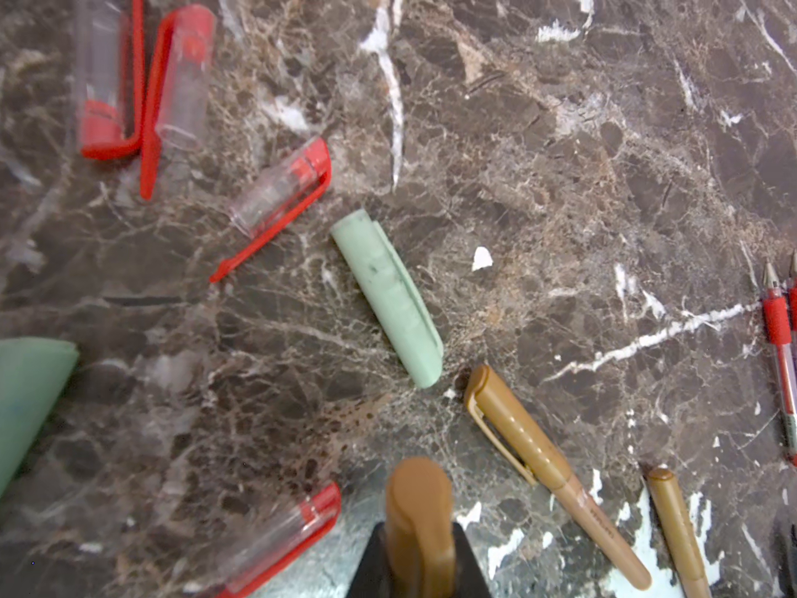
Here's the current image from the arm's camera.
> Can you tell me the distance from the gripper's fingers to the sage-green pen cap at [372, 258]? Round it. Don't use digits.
Eight centimetres.
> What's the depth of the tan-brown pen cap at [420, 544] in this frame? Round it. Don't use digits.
Seven centimetres.
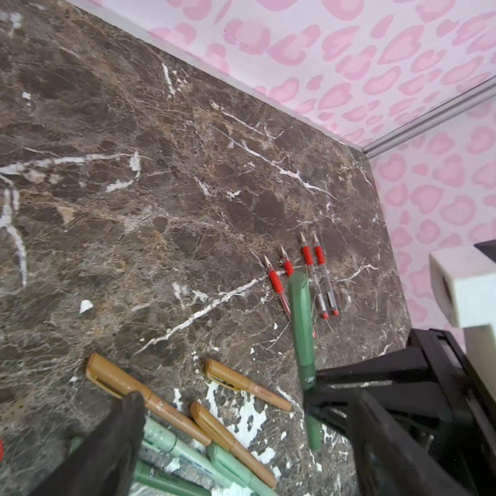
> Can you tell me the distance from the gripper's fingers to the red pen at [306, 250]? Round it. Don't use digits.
Thirty-seven centimetres.
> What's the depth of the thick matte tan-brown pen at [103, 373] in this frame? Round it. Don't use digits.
Twenty-two centimetres.
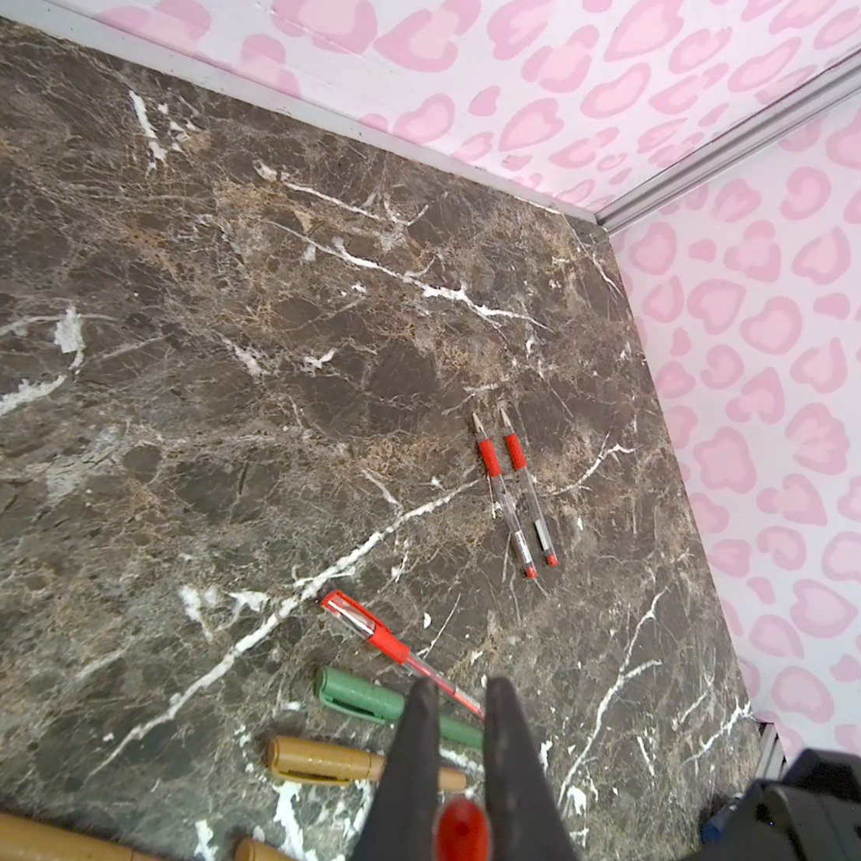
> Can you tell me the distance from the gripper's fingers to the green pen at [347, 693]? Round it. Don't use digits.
Twenty-two centimetres.
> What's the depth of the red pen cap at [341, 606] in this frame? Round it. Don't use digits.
Thirty centimetres.
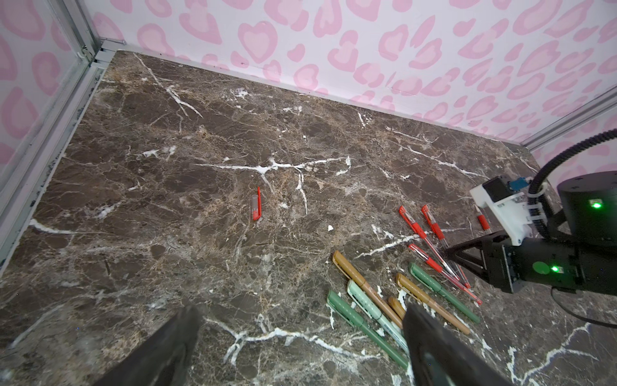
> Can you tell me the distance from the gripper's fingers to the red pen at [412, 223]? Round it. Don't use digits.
Thirty-seven centimetres.
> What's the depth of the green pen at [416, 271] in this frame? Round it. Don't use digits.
Thirty-five centimetres.
